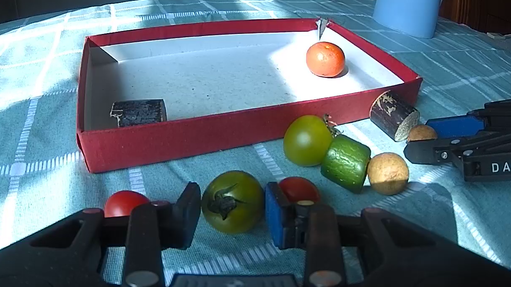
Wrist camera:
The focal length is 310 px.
will need to grip the tangerine at (325,59), how wide is it
No need to be exact. Tell me briefly. Answer: Best guess: 4 cm.
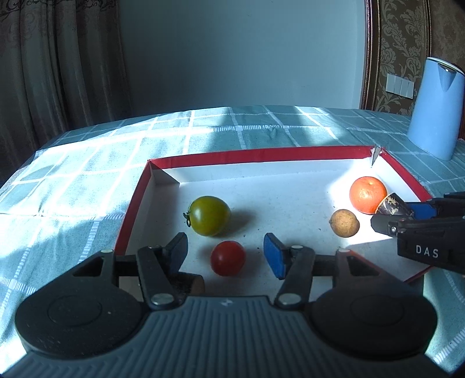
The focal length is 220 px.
will need to grip the green tomato at (208,215), how wide is it
No need to be exact. Tell me briefly. Answer: Best guess: 3 cm.
